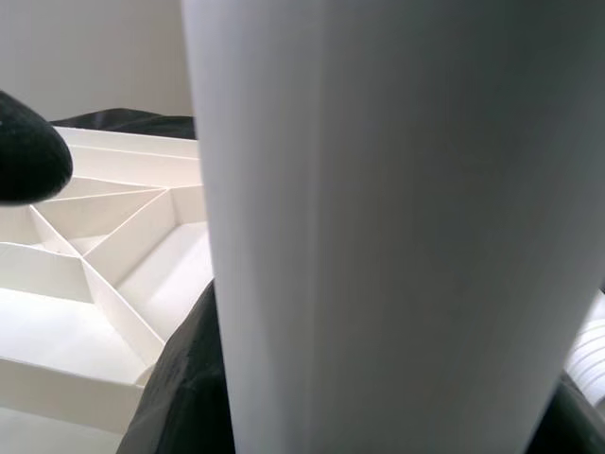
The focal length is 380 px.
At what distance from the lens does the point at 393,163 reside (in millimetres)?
44

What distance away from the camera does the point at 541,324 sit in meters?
0.054

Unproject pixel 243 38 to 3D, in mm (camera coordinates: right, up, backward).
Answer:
(-7, 22, -46)

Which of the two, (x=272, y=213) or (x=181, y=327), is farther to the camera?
(x=181, y=327)

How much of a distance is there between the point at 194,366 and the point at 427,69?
55mm

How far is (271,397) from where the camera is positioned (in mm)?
60

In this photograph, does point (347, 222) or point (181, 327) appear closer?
point (347, 222)

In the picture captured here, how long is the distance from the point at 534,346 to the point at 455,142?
0.034 meters

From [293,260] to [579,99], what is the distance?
38mm

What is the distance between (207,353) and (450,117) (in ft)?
0.170

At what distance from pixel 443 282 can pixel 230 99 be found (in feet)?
0.120

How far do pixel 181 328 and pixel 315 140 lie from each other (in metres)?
0.047

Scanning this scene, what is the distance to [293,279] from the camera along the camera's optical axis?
52mm

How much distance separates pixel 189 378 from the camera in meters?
0.060

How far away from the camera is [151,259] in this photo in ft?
1.221

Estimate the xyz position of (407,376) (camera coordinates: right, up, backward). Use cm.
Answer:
(1.5, -2.2, -5.5)

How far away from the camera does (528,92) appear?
41 millimetres

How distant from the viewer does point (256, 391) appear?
61mm

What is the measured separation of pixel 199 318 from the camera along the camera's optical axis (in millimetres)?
70

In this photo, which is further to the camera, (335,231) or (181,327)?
(181,327)

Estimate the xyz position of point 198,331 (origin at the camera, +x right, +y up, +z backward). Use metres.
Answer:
(-0.018, -0.019, -0.068)
